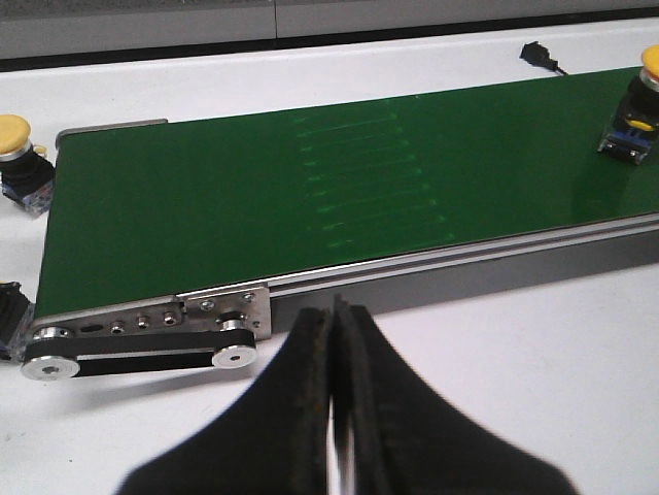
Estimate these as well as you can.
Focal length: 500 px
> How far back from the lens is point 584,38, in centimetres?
60.0 centimetres
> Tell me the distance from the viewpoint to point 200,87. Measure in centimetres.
51.9 centimetres
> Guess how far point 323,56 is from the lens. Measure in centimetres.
56.0 centimetres
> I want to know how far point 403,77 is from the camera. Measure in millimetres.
542 millimetres
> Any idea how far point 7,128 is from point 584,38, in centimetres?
59.9 centimetres
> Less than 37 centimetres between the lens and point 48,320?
yep
